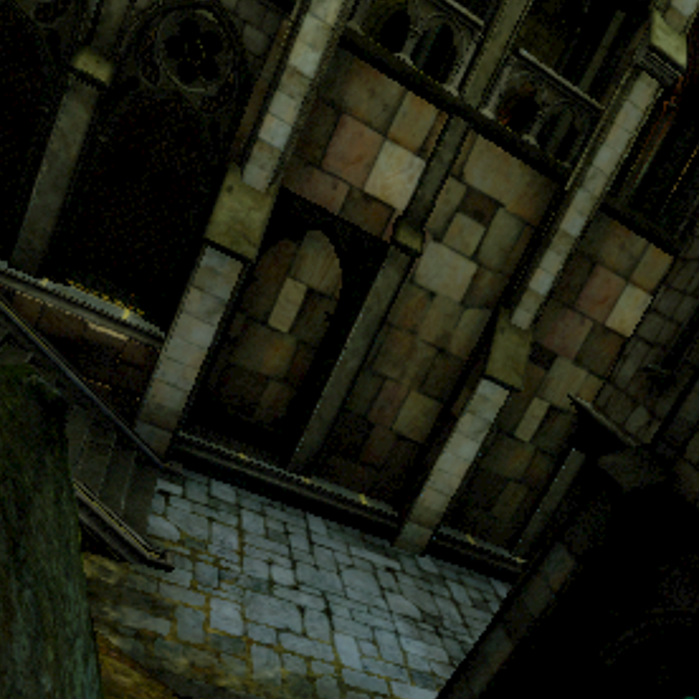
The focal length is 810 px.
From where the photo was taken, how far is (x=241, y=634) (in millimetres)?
12015

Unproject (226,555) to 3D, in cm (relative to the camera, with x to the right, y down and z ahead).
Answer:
(-214, 367, 1427)

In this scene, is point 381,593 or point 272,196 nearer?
point 381,593

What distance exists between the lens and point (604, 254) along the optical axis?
59.5 ft

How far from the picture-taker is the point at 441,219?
17.5 m

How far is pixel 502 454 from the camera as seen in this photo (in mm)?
19001

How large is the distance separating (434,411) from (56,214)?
8241mm

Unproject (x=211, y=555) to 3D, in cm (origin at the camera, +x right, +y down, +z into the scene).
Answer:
(-236, 360, 1402)

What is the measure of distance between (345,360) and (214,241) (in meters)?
3.63

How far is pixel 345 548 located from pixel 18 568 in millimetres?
13726

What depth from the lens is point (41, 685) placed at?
11.6 ft

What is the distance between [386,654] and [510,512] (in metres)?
7.18

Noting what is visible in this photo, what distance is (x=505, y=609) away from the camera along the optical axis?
818 cm

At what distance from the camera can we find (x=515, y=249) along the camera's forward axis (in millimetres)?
17844

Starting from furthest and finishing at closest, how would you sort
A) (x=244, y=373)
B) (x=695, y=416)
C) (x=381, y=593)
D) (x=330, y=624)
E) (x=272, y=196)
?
(x=244, y=373) > (x=272, y=196) > (x=381, y=593) > (x=330, y=624) > (x=695, y=416)

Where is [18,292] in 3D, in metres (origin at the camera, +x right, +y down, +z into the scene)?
(-5.71, -0.80, 15.88)

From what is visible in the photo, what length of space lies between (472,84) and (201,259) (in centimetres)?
620

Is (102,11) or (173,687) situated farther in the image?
(102,11)

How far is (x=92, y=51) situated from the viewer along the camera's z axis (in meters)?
16.0

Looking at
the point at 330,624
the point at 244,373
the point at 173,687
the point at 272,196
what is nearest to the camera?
the point at 173,687

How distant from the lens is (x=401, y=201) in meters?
17.3

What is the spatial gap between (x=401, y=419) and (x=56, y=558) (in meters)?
14.5
